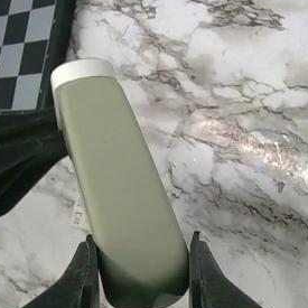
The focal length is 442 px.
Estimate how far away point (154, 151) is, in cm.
36.5
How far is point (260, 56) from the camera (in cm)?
32.8
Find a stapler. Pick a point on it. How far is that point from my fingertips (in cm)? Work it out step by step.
Where the fingertips would meet: at (151, 248), depth ≈ 14.9 cm
Stapler: at (116, 176), depth ≈ 15.6 cm
Ahead = object depth - fingertip depth = 15.6 - 14.9 = 0.7 cm
Right of the fingertips ≈ -1.3 cm
Down from the fingertips ≈ -2.5 cm
Distance = √(ahead² + right² + down²) = √(0.7² + (-1.3)² + (-2.5)²) = 2.9 cm
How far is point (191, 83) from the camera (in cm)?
35.6
